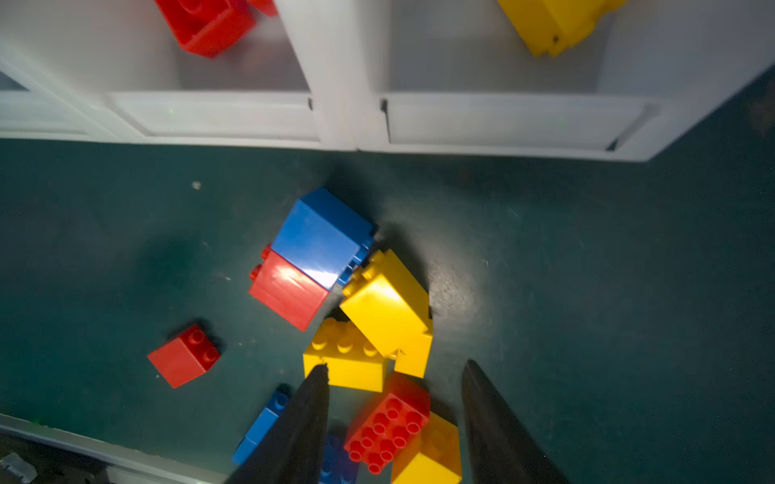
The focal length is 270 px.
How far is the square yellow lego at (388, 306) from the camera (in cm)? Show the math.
Real size ~ 4.6 cm
Edge pixels: (358, 270), (413, 336)
Apparent size = sqrt((413 - 358)**2 + (336 - 270)**2) = 86 px
Distance from the camera = focal length * real size / apparent size = 270 * 4.6 / 86 = 14.4 cm
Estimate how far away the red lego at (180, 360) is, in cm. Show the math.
Real size ~ 4.4 cm
Edge pixels: (161, 374), (210, 341)
Apparent size = sqrt((210 - 161)**2 + (374 - 341)**2) = 59 px
Distance from the camera = focal length * real size / apparent size = 270 * 4.4 / 59 = 20.1 cm
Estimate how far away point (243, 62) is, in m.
0.147
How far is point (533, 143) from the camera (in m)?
0.113
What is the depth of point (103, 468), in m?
0.272
